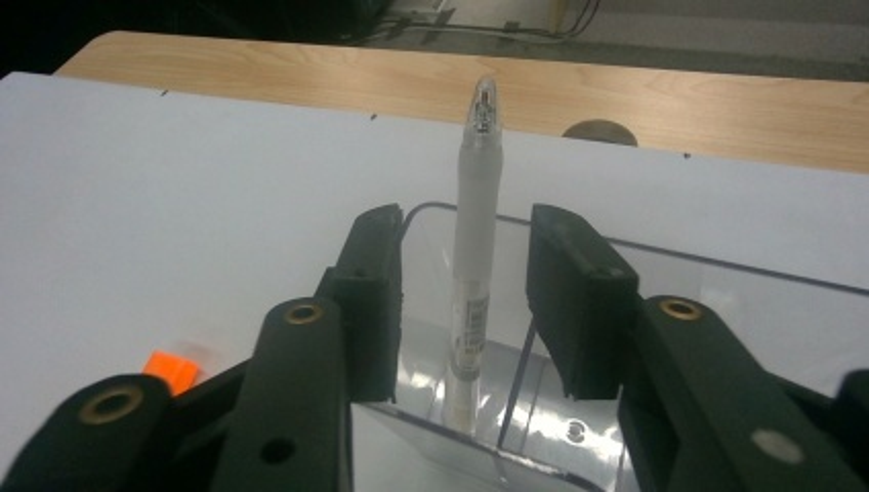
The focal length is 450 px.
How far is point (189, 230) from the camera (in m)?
0.283
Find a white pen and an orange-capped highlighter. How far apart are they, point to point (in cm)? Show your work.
White pen: pixel (480, 154), depth: about 11.0 cm
Orange-capped highlighter: pixel (167, 365), depth: about 21.6 cm
Difference across the image: about 16.3 cm
Depth difference = 21.6 - 11.0 = 10.6 cm
Straight-line distance = sqrt(difference across the image^2 + depth difference^2) = sqrt(16.3^2 + 10.6^2) = 19.4 cm
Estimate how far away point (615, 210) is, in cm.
24.3
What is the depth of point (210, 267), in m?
0.265
